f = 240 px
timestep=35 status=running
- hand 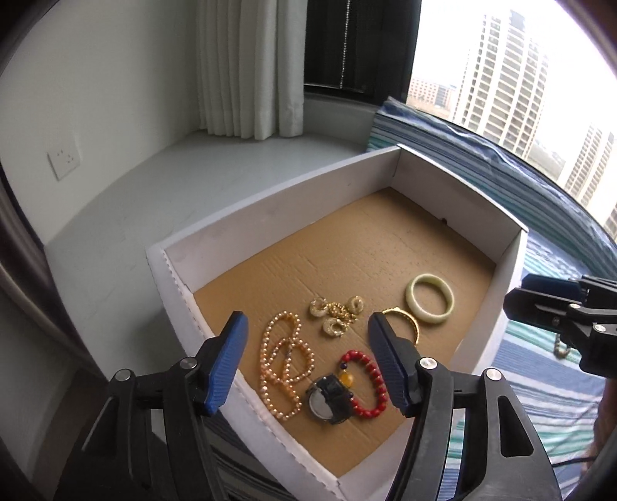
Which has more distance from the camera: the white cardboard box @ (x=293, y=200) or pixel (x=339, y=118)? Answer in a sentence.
Pixel (x=339, y=118) is further away.
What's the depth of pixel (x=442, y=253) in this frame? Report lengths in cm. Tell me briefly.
Approximately 36.1 centimeters.
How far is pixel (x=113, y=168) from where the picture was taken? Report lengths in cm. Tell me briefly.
Roughly 47.9 centimeters.
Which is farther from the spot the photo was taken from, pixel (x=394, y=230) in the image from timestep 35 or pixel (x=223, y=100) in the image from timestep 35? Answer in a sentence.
Pixel (x=223, y=100) in the image from timestep 35 is the farther one.
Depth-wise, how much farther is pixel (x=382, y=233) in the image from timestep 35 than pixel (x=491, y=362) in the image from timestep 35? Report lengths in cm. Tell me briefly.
Estimated 23.7 centimeters.
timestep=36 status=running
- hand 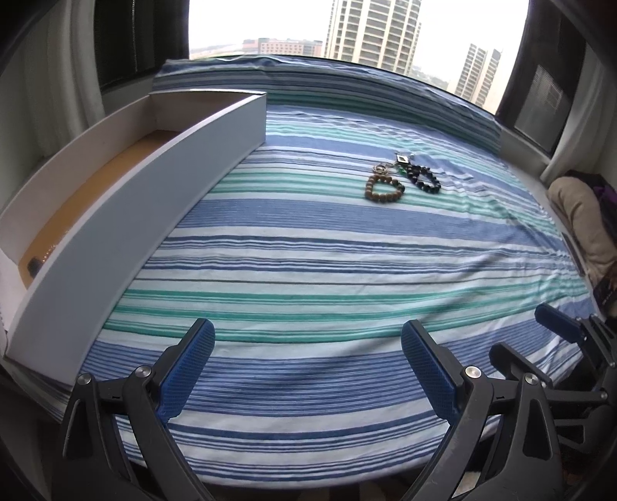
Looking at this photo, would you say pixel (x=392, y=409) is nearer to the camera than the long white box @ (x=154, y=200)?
yes
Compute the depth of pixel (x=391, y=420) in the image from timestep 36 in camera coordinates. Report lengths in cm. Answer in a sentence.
I'd say 16.0 centimeters.
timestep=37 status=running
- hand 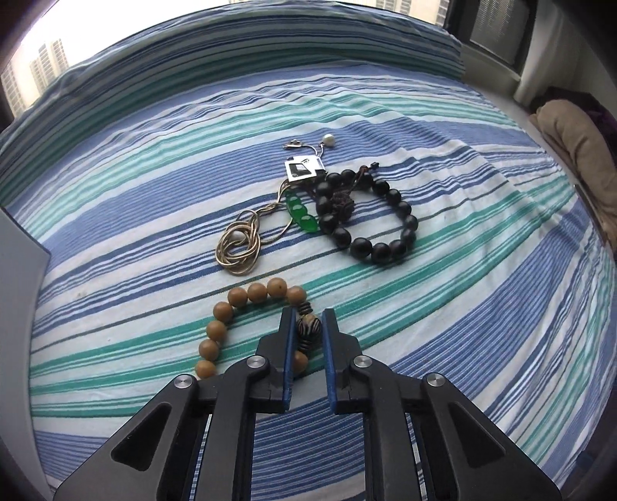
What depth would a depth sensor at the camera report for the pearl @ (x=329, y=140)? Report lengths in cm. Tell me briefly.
Approximately 19.3 centimeters.
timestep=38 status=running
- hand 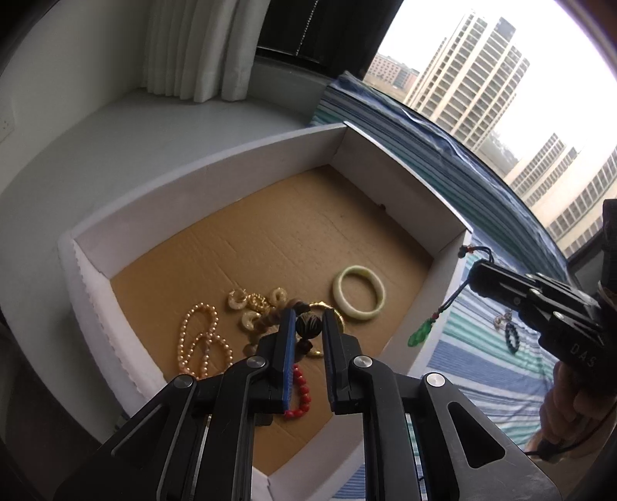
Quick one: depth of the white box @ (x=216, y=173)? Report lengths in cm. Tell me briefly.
25.4 centimeters, roughly.
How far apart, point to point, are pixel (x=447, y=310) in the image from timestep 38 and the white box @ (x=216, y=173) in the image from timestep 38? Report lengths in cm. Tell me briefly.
Estimated: 30.4 centimeters.
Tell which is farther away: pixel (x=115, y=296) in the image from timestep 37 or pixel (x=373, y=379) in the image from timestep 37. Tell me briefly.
pixel (x=115, y=296) in the image from timestep 37
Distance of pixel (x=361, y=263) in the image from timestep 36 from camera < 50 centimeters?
yes
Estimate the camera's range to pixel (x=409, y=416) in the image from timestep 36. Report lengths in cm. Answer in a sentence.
Its depth is about 16.3 centimeters.
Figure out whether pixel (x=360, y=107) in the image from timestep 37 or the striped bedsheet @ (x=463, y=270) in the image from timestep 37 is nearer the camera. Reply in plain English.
Should be the striped bedsheet @ (x=463, y=270) in the image from timestep 37.
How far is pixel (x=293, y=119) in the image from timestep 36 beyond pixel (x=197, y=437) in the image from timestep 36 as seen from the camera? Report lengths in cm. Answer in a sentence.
The gap is 35.4 centimeters.
